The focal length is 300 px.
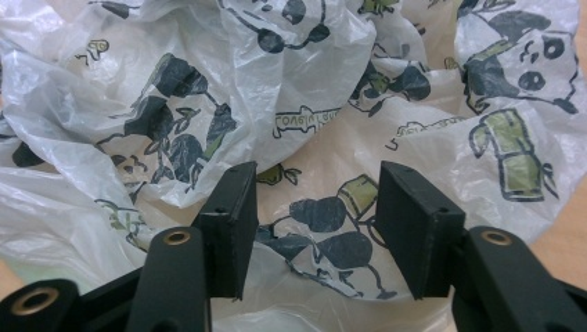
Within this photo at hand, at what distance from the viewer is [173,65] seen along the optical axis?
17.7 cm

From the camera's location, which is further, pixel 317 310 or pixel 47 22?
pixel 47 22

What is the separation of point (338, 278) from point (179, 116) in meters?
0.122

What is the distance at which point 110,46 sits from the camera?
0.185 metres

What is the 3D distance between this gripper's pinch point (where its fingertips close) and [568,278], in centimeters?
12.0

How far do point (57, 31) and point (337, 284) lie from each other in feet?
0.750

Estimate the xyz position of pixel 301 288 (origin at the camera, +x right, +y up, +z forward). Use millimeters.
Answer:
(3, -44, 107)

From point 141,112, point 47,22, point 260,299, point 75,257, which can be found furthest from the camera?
point 47,22

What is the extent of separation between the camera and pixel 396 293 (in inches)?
4.22

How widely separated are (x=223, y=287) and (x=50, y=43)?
208 mm

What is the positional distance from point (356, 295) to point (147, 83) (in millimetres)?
159

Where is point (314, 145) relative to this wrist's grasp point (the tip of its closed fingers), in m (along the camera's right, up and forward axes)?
(0.003, 0.017, 0.053)

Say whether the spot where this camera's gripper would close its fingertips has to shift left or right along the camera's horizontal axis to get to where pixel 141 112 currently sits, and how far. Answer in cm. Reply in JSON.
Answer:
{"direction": "left", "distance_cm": 9.3}

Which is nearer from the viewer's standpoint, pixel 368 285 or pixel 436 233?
pixel 436 233

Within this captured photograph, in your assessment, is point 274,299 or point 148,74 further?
point 148,74

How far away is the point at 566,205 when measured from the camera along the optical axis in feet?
0.505

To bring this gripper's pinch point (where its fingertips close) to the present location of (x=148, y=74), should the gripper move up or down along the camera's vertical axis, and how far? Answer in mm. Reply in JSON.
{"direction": "up", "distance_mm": 61}

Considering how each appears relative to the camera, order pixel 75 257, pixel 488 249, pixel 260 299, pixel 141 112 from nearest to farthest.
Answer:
pixel 488 249 → pixel 260 299 → pixel 75 257 → pixel 141 112

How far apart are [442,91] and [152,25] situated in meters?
0.182

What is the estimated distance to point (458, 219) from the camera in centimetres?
7.2

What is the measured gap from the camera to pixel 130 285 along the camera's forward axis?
6.6 cm

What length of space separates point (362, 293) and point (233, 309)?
0.045 metres

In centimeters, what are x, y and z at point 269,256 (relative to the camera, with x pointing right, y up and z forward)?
(-0.9, -3.3, 10.9)

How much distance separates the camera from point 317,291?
0.351ft

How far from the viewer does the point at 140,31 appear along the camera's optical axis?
0.188m

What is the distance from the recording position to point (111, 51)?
18.4 cm

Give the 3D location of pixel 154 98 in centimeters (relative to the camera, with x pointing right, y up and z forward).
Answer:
(-7.9, 3.8, 17.0)
